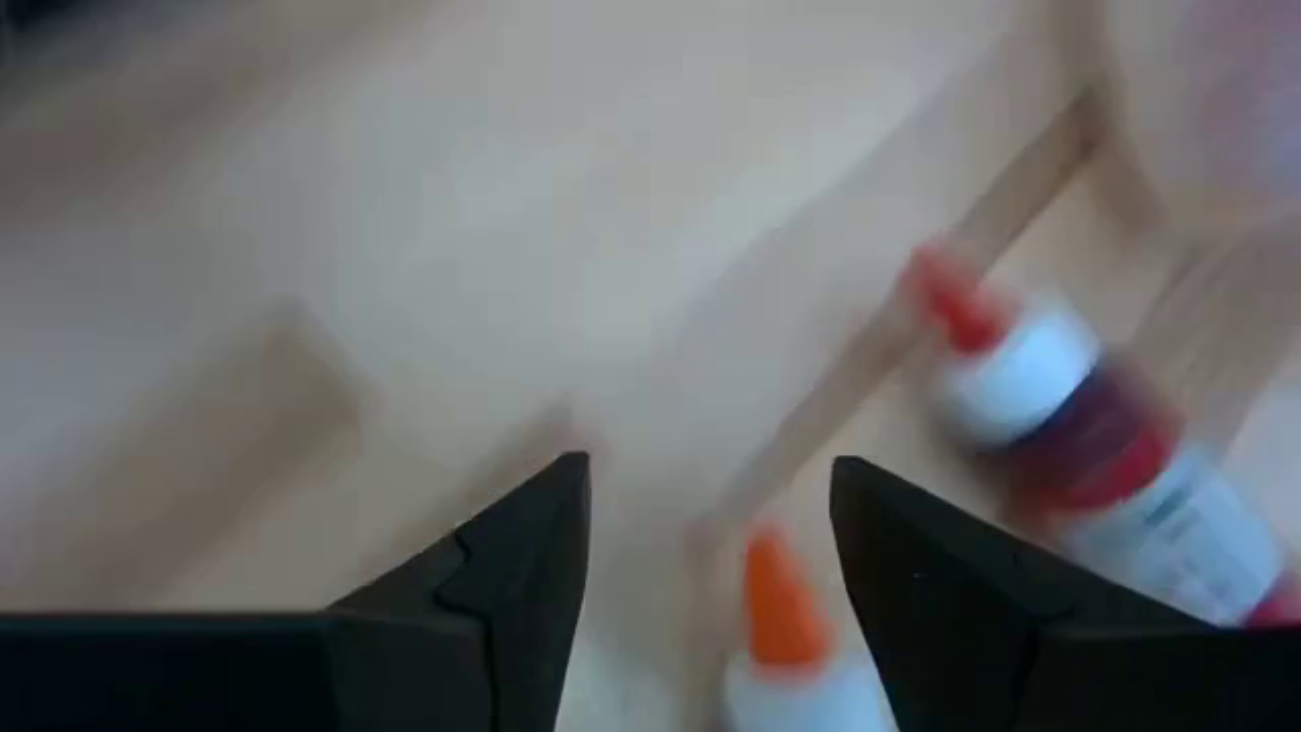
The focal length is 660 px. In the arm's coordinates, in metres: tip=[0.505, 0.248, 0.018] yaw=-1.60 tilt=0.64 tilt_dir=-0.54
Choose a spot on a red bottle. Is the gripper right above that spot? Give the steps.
Red bottle: at (1127, 497)
Where the gripper would land: (661, 484)
Offset right in the picture ~ 0.090 m
Offset up in the picture ~ -0.002 m
Picture right, in the arm's axes = (cos(yaw), sin(yaw)) = (cos(-1.60), sin(-1.60)) = (-0.029, -1.000)
Picture up, in the arm's axes = (-sin(yaw), cos(yaw)) = (1.000, -0.029)
Move = offset right * picture right + offset up * picture up = 0.090 * (-0.029, -1.000) + (-0.002) * (1.000, -0.029) = (-0.005, -0.090) m
New position = tip + move = (0.505, 0.248) + (-0.005, -0.090) = (0.500, 0.158) m
Length of the move = sqrt((-0.005)**2 + (-0.090)**2) = 0.090 m
Lined up (within 0.02 m)? 0.090 >= 0.02, so no
